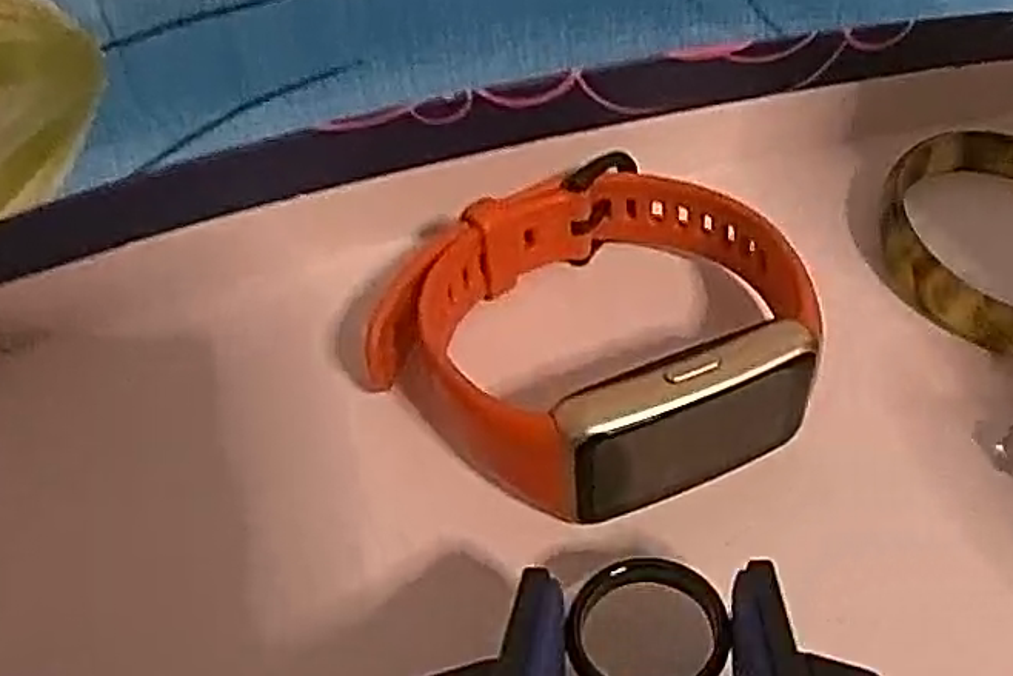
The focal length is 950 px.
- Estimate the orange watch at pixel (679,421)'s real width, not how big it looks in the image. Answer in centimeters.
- 6.5 centimeters
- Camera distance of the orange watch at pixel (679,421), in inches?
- 5.4 inches
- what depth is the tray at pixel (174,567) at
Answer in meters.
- 0.134 meters
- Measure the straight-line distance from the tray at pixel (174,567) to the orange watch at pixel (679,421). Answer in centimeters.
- 8.2 centimeters
